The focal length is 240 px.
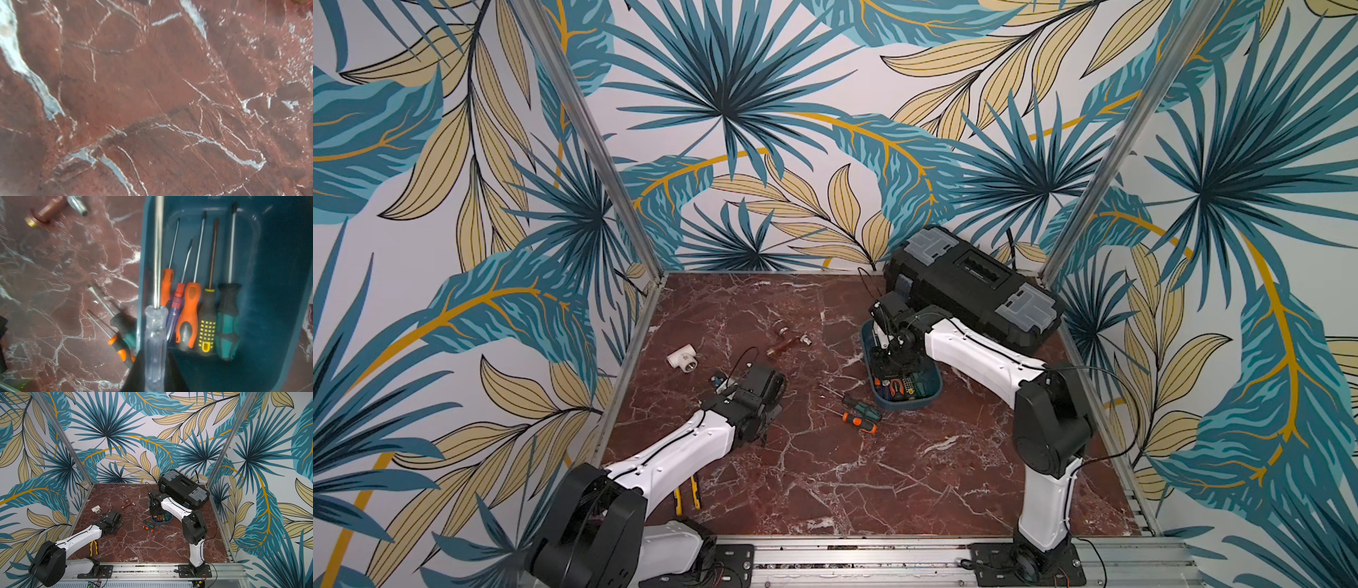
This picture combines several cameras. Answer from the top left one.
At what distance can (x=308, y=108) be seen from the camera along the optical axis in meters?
0.200

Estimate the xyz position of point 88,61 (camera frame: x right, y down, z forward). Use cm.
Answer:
(-4.0, -1.9, 13.8)

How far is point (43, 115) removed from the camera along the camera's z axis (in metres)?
0.131

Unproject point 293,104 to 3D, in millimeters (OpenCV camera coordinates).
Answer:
(108, 5, 194)

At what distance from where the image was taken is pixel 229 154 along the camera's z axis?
174mm

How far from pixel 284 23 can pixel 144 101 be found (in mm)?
126

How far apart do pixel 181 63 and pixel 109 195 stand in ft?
0.291

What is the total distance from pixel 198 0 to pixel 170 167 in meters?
0.106

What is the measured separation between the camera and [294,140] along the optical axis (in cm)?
19.5

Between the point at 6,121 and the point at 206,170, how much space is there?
4.92 inches

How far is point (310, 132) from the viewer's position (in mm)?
201

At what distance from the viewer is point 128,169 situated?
0.484 ft

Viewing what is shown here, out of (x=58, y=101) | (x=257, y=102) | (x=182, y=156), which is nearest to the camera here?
(x=58, y=101)

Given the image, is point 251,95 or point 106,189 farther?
point 251,95

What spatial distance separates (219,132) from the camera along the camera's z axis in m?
0.171

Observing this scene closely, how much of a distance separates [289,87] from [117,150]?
0.141 m

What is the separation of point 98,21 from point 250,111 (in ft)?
0.398

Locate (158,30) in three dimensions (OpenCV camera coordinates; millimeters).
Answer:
(1, -40, 153)

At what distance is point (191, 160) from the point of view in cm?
16.3

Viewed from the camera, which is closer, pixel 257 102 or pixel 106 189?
pixel 106 189

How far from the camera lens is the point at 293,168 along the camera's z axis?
0.196 meters

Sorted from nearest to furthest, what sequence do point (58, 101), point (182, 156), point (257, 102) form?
point (58, 101) → point (182, 156) → point (257, 102)

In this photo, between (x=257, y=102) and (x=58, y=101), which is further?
(x=257, y=102)
